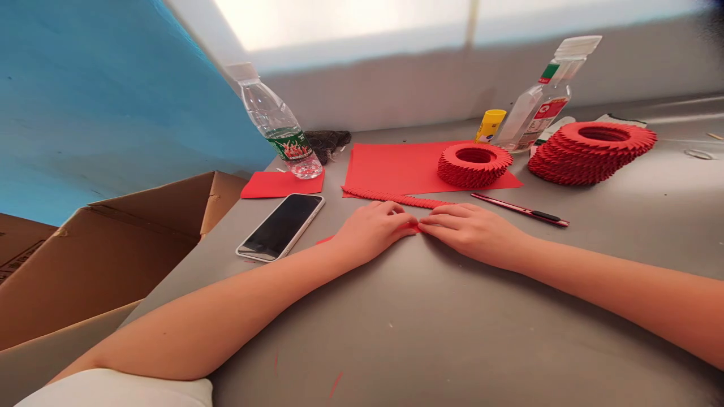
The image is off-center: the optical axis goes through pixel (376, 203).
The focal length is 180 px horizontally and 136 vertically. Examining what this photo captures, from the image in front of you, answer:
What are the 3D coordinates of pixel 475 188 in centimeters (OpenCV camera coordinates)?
(17.4, -3.6, 31.1)

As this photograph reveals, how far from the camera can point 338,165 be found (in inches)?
16.28

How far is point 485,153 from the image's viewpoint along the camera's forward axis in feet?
1.028

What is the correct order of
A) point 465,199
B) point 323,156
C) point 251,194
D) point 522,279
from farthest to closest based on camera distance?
point 323,156, point 251,194, point 465,199, point 522,279

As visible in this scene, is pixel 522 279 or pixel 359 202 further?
pixel 359 202

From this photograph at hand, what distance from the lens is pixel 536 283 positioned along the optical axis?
19.2 cm

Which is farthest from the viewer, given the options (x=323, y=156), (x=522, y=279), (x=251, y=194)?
(x=323, y=156)

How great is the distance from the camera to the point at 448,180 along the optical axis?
0.317 metres

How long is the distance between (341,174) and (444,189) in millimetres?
217

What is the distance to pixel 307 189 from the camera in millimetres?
350

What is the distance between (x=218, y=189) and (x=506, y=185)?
68.2cm

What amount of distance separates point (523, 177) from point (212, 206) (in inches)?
26.73

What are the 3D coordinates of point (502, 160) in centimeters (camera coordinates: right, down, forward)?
(19.8, -9.0, 27.6)

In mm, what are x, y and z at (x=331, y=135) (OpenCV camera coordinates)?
(-115, -237, 461)

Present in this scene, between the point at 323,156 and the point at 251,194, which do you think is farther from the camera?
the point at 323,156

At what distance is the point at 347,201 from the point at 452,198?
0.593 ft

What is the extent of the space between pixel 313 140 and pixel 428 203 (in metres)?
0.358

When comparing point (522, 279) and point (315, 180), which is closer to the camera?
point (522, 279)

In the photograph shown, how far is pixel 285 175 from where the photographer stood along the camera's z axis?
15.35 inches

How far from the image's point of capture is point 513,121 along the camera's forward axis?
363 mm

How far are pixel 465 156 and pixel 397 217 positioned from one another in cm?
23.0

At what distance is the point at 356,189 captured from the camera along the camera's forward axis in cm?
32.8

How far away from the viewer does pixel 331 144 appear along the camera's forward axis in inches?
17.75
